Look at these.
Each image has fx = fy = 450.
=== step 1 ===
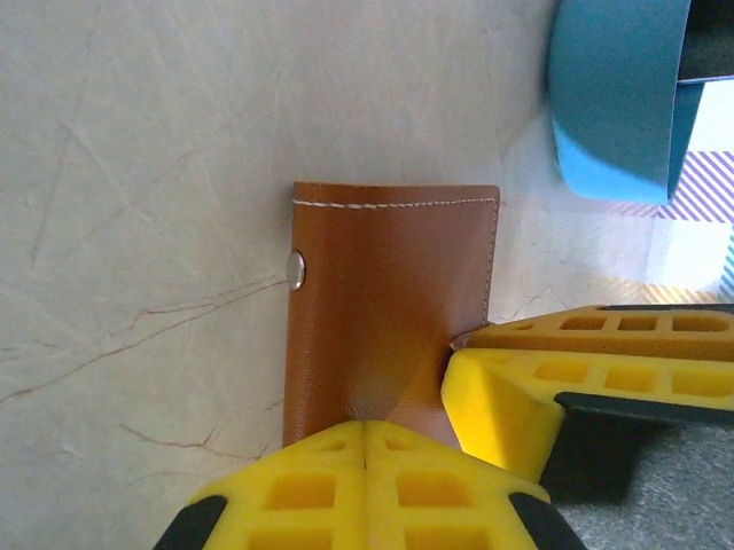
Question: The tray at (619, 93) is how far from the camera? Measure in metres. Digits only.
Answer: 0.155

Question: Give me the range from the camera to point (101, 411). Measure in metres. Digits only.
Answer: 0.063

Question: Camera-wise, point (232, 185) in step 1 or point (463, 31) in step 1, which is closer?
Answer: point (232, 185) in step 1

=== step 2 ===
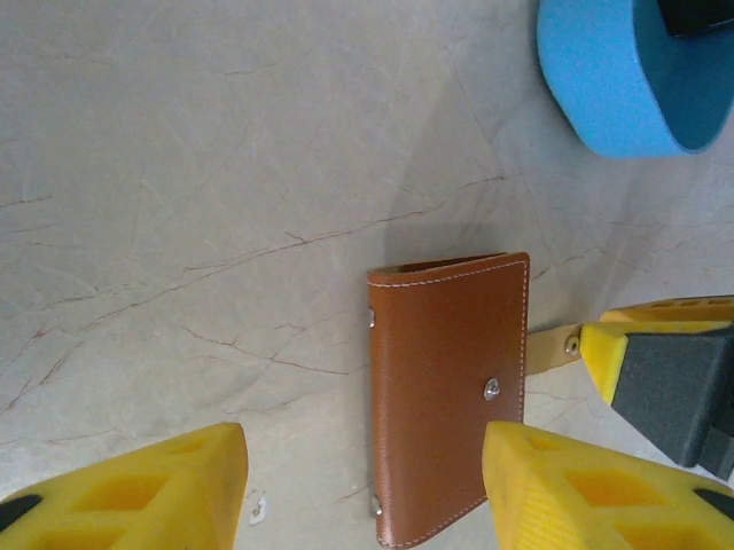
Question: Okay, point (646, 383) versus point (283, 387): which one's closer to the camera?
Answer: point (283, 387)

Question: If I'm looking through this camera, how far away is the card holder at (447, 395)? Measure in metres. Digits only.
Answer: 0.167

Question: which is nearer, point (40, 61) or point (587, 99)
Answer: point (40, 61)

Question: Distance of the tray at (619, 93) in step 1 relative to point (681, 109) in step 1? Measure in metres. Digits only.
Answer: 0.108

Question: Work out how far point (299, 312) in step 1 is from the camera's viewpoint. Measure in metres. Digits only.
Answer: 0.083

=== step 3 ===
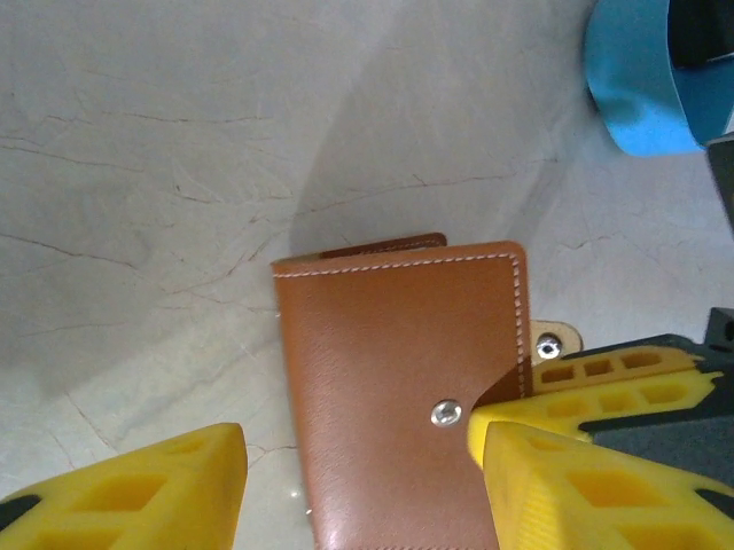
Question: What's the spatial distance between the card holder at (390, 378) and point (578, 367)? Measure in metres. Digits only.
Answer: 0.060

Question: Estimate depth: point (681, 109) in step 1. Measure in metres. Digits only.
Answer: 0.229

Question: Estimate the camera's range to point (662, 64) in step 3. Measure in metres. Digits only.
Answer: 0.210

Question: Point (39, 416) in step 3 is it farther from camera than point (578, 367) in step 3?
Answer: nope

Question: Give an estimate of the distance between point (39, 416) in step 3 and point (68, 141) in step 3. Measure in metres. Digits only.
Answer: 0.073

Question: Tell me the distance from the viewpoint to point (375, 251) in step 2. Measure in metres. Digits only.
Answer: 0.164

